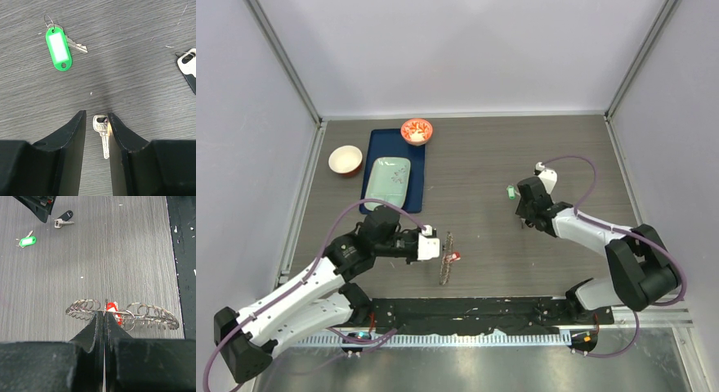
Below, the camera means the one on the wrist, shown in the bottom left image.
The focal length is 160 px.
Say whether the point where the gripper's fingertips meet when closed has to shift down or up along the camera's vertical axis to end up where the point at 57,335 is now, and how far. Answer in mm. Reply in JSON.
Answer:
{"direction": "down", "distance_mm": 67}

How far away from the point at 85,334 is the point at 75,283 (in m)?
0.270

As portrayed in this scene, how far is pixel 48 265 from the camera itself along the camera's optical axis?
0.388 metres

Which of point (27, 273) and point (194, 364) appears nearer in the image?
point (194, 364)

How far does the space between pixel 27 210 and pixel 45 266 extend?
193mm

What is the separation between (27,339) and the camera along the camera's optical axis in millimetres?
364

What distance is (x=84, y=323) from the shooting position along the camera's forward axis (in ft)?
1.065

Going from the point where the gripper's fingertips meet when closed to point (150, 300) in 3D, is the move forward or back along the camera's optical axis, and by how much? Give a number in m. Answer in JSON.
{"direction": "forward", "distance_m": 0.140}

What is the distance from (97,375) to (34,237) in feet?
1.405

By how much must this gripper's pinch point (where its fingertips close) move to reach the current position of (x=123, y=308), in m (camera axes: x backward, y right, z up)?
(-0.155, 0.043, -0.008)

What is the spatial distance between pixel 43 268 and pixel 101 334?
0.337m

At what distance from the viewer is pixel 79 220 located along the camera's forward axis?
1.264 feet

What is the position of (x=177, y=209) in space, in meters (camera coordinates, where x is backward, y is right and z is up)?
(-0.307, 0.158, 0.167)

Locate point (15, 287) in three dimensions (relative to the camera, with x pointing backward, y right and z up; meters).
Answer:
(-0.409, -0.203, 0.017)

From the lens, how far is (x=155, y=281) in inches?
11.54

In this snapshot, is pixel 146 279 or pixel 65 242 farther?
pixel 65 242

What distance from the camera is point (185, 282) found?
275 millimetres

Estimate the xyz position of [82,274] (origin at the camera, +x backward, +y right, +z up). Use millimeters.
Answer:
(-350, -34, 42)

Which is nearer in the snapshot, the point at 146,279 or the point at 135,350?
the point at 135,350

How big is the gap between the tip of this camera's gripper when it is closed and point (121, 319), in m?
0.159

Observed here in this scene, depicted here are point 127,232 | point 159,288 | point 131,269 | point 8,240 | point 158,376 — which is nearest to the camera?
point 158,376

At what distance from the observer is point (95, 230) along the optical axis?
36.4cm

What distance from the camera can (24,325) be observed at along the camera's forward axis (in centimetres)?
37.5

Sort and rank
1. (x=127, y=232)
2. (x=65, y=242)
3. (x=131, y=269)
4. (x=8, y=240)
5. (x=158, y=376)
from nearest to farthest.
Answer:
(x=158, y=376)
(x=131, y=269)
(x=127, y=232)
(x=65, y=242)
(x=8, y=240)

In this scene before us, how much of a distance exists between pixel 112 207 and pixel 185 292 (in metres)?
0.246

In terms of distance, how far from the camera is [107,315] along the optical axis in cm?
12.7

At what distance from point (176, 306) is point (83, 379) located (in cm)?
26.7
